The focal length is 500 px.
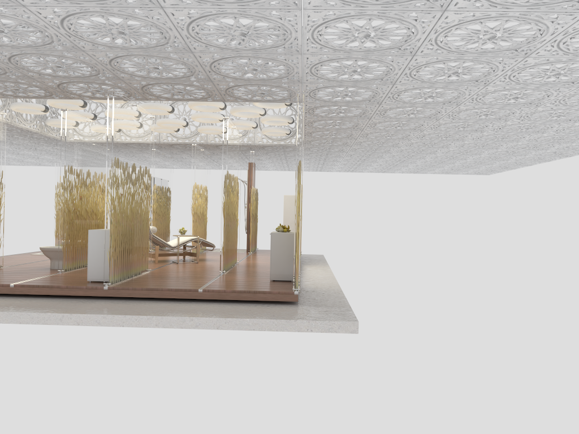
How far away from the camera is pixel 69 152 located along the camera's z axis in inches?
318

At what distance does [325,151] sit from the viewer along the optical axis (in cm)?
1379

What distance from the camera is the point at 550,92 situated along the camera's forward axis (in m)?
7.00

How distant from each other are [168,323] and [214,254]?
673cm

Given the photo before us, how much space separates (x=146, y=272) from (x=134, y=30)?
168 inches

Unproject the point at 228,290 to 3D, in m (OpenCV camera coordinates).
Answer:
(-0.79, 0.96, 6.53)

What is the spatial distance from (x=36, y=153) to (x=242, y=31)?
13.5 meters

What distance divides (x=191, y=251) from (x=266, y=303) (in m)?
5.54

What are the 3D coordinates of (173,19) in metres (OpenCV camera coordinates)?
(-1.08, -1.84, 4.68)

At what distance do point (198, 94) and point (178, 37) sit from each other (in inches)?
96.6

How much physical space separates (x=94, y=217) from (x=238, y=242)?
107 inches

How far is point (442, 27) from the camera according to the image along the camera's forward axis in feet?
15.6

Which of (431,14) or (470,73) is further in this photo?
(470,73)

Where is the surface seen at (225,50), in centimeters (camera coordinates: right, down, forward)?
(-71, -184, 553)

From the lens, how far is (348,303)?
666 cm

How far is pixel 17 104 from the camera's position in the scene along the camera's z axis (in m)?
9.87

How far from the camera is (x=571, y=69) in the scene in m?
5.93

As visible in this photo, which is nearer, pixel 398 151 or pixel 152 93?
pixel 152 93

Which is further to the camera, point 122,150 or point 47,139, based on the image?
point 47,139

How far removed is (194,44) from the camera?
5.39 metres

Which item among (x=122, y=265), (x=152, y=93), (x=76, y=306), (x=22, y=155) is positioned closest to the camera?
(x=76, y=306)

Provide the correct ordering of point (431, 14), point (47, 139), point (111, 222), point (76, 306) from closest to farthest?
point (431, 14) < point (76, 306) < point (111, 222) < point (47, 139)

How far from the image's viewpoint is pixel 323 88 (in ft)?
23.2
